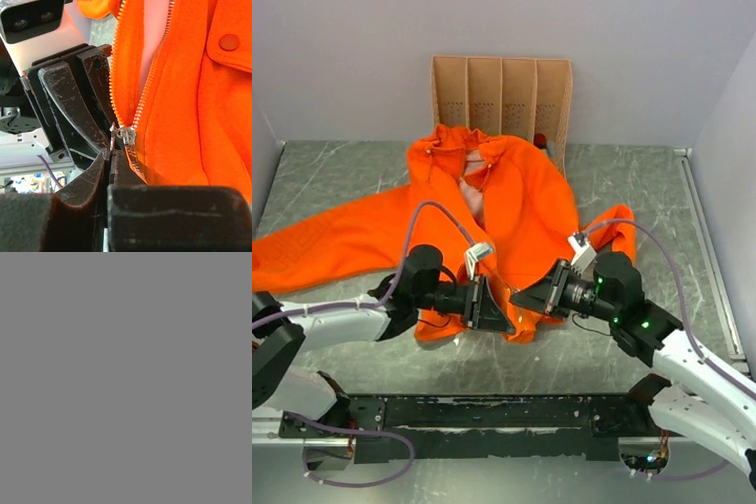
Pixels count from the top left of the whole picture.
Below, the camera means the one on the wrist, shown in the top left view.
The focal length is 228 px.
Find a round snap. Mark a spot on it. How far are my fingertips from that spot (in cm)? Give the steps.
Where the fingertips would meet: at (113, 153), depth ~ 14.9 cm
Round snap: at (229, 42), depth ~ 15.7 cm
Forward = object depth - fingertip depth = 15.7 - 14.9 = 0.8 cm
Right of the fingertips ~ 8.0 cm
Down from the fingertips ~ -7.6 cm
Straight-line distance = sqrt(forward**2 + right**2 + down**2) = sqrt(0.8**2 + 8.0**2 + (-7.6)**2) = 11.1 cm
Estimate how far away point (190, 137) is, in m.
0.154
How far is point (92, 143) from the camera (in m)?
0.172
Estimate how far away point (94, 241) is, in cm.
6.3
